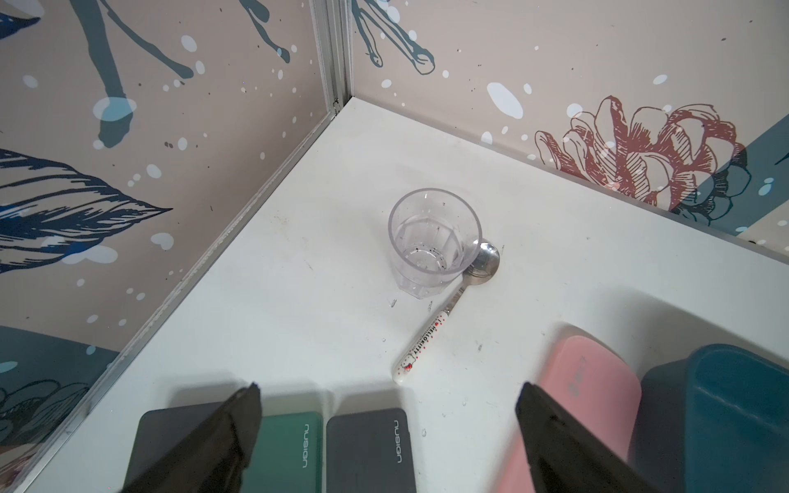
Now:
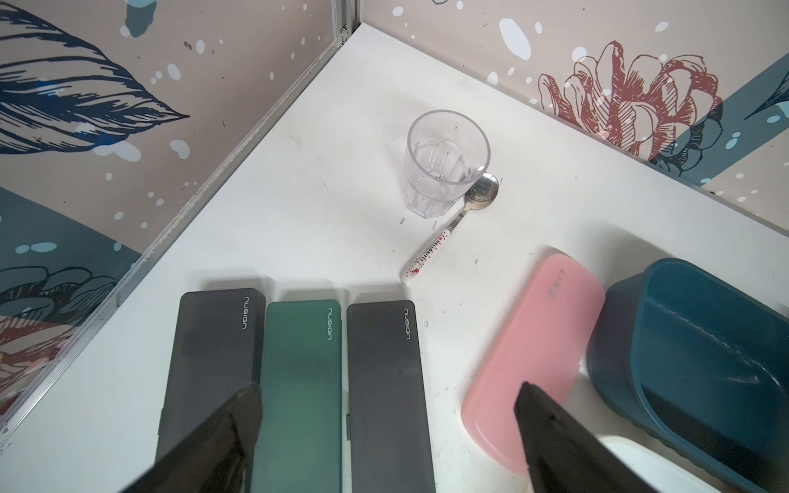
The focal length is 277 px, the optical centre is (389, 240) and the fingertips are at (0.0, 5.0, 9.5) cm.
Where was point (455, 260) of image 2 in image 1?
[455, 348]
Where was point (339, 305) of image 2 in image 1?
[320, 415]
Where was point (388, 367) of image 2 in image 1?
out of view
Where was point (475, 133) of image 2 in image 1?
[464, 209]
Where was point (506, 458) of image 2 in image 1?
out of view
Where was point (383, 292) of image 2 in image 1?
[372, 392]
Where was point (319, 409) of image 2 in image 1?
out of view
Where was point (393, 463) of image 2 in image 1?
out of view
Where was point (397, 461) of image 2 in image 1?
out of view
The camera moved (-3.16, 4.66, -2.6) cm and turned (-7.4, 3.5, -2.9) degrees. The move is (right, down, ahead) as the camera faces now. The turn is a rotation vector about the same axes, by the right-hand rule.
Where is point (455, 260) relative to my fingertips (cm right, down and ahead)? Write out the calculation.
Match in image 1: (455, 348)
Lens distortion: small, but non-square pixels can throw off triangulation
Depth by eye ≈ 32.7 cm
Right of the camera ≈ 7.7 cm
Down from the camera ≈ 2.2 cm
From the fingertips = (right, down, depth) - fingertips = (7.7, 2.2, 32.7) - (0.0, 5.0, 9.5) = (7.7, -2.8, 23.2) cm
If I closed now, would that point be between the fingertips? no
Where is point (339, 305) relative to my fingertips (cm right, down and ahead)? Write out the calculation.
Match in image 1: (320, 415)
Lens distortion: small, but non-square pixels can throw off triangulation
Depth by eye ≈ 27.0 cm
Right of the camera ≈ -4.9 cm
Down from the camera ≈ 5.9 cm
From the fingertips = (right, down, depth) - fingertips = (-4.9, 5.9, 27.0) - (0.0, 5.0, 9.5) = (-4.9, 0.9, 17.5) cm
If I closed now, would that point be between the fingertips? no
